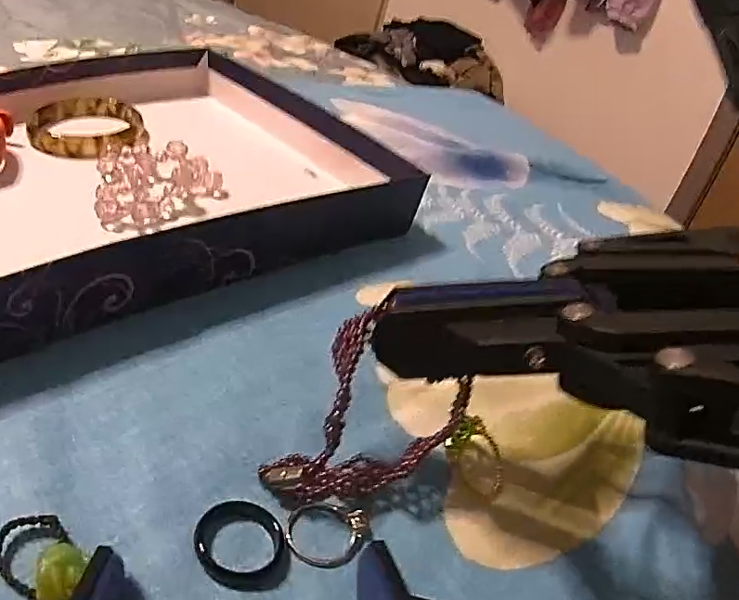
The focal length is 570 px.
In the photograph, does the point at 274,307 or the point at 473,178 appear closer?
the point at 274,307

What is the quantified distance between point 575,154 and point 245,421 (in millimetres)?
469

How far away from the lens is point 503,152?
423mm

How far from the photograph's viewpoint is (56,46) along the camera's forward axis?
70.1 cm

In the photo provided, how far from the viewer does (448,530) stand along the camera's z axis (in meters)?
0.150

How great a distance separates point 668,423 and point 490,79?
69.37 inches

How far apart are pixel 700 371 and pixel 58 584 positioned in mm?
134

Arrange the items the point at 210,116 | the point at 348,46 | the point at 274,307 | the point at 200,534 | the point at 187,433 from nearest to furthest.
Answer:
the point at 200,534, the point at 187,433, the point at 274,307, the point at 210,116, the point at 348,46

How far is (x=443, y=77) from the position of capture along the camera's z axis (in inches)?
62.94

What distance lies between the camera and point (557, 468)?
7.21 inches

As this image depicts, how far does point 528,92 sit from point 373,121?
146.8 cm

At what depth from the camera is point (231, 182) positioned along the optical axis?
0.866ft

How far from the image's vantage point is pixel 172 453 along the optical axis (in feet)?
0.458

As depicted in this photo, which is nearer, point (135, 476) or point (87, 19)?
point (135, 476)

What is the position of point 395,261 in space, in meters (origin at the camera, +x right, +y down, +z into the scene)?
(0.011, -0.017, 0.250)

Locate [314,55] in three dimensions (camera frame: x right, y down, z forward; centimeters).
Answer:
(-7.0, -40.3, 87.4)

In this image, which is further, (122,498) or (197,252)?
(197,252)

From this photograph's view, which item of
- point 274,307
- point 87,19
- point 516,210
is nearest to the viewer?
point 274,307

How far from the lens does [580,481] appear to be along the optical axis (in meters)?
0.183

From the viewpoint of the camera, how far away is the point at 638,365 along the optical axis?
0.107 m

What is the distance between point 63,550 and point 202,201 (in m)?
0.172

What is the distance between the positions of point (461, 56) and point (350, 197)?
1.625 m

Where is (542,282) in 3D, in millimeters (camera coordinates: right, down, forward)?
(44, -6, 142)
